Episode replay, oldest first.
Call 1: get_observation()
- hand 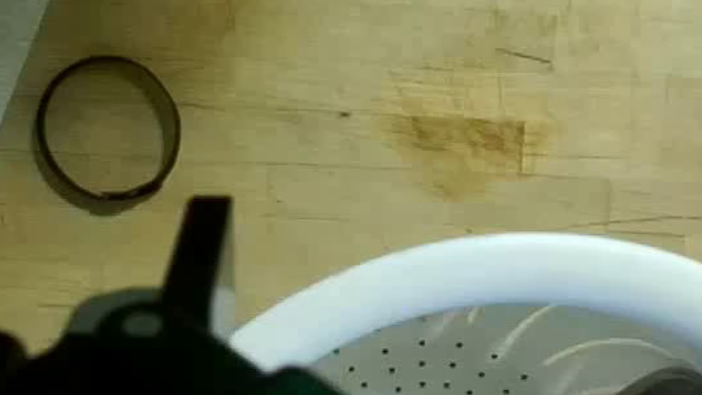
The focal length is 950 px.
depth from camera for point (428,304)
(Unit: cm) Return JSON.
{"result_cm": 27.1}
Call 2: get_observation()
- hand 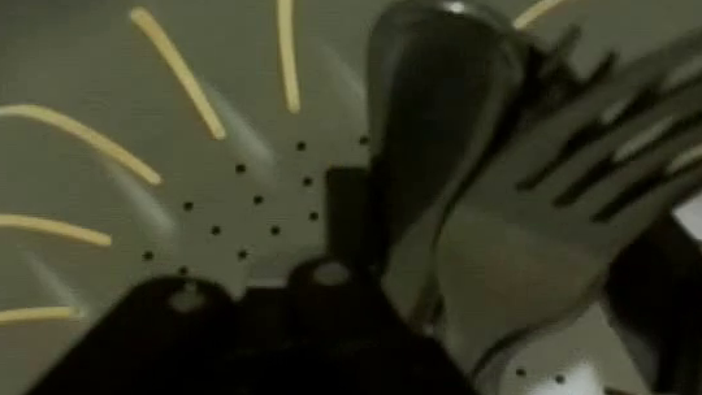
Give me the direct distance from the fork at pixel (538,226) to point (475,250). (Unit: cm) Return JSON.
{"result_cm": 1.0}
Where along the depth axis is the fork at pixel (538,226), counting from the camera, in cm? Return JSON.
{"result_cm": 14.6}
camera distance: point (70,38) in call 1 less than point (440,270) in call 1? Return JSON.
{"result": false}
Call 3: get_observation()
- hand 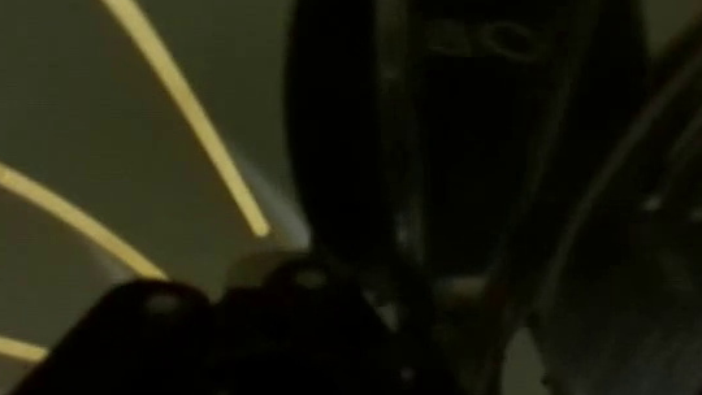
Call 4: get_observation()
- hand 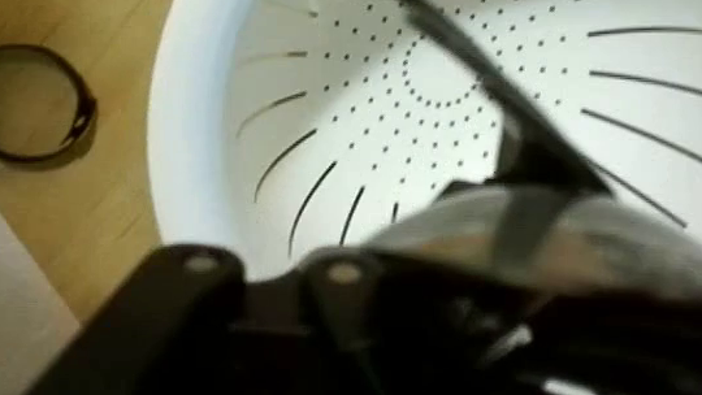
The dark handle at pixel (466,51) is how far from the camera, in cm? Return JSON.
{"result_cm": 46.3}
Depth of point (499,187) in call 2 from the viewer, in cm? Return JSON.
{"result_cm": 14.3}
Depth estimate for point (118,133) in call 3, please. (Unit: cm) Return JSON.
{"result_cm": 19.0}
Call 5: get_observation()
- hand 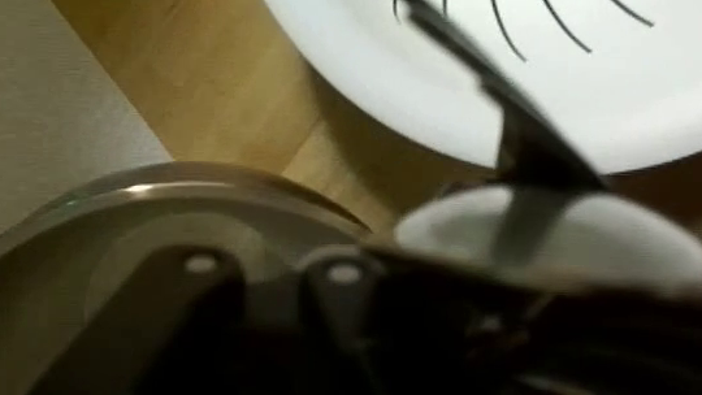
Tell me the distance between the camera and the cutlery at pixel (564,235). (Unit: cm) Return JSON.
{"result_cm": 14.0}
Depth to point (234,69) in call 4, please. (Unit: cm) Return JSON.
{"result_cm": 32.6}
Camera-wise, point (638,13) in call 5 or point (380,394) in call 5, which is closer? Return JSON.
{"result": "point (380,394) in call 5"}
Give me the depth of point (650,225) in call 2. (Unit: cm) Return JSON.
{"result_cm": 14.7}
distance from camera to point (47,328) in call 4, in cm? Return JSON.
{"result_cm": 49.1}
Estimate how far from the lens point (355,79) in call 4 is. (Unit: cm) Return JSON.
{"result_cm": 46.0}
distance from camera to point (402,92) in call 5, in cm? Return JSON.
{"result_cm": 33.8}
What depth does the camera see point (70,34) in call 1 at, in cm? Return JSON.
{"result_cm": 39.2}
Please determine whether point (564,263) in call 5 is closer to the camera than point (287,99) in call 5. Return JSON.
{"result": true}
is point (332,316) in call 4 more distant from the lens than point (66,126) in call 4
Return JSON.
{"result": false}
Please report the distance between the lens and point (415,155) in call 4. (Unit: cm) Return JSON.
{"result_cm": 47.7}
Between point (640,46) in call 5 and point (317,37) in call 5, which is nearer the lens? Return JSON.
{"result": "point (317,37) in call 5"}
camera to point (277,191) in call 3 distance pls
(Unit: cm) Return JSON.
{"result_cm": 19.4}
